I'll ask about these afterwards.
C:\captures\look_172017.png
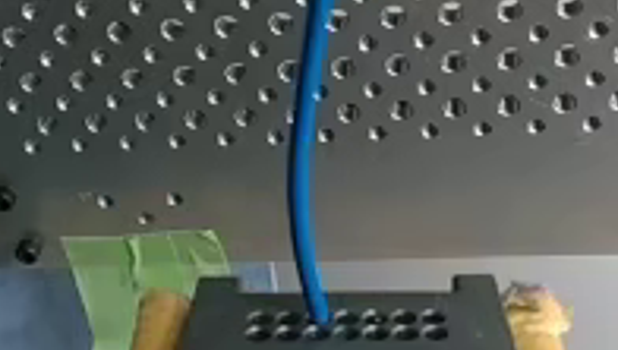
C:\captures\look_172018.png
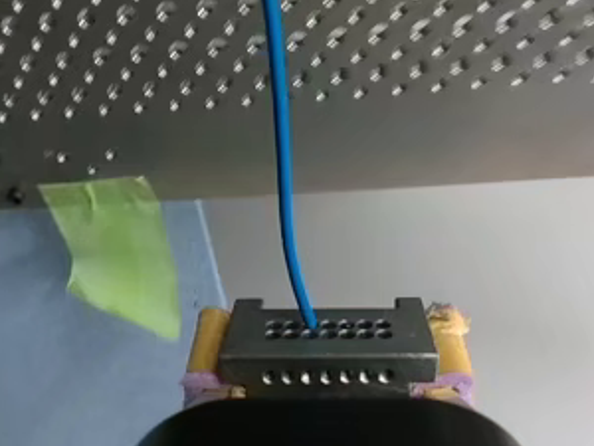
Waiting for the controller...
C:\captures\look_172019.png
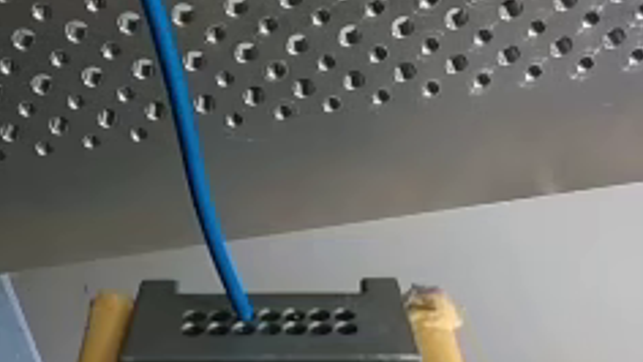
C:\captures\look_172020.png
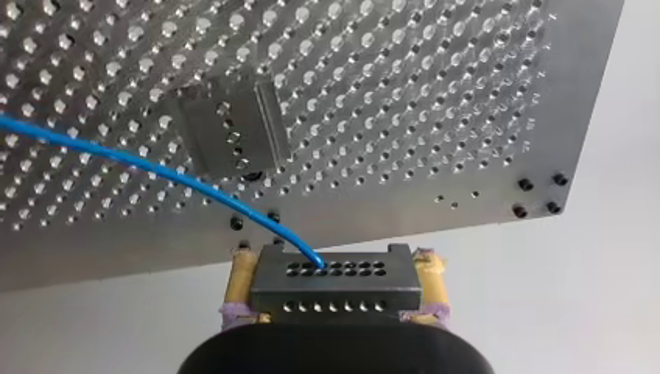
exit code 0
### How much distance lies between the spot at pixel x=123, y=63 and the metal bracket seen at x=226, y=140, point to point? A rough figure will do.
approx. 130 millimetres

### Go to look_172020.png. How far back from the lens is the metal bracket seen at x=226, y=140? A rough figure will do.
approx. 205 millimetres

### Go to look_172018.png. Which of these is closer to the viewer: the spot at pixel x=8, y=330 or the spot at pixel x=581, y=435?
the spot at pixel x=8, y=330

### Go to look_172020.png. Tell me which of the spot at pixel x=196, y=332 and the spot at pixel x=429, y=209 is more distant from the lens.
the spot at pixel x=196, y=332

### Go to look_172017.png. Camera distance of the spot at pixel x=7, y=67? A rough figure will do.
approx. 361 millimetres

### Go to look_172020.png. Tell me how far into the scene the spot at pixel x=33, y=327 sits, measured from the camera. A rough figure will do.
approx. 431 millimetres

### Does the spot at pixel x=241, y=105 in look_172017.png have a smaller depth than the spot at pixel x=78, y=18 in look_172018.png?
no

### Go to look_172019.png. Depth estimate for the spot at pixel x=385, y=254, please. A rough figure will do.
approx. 399 millimetres

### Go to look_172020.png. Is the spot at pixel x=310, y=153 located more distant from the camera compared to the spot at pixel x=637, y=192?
no

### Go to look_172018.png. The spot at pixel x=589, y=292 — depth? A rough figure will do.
approx. 417 millimetres

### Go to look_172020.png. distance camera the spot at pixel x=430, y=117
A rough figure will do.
approx. 348 millimetres

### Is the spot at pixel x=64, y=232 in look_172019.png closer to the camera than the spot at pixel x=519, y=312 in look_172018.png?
yes

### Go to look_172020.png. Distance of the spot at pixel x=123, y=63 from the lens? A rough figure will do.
approx. 288 millimetres

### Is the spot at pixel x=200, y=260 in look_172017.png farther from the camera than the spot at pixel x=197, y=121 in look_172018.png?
yes

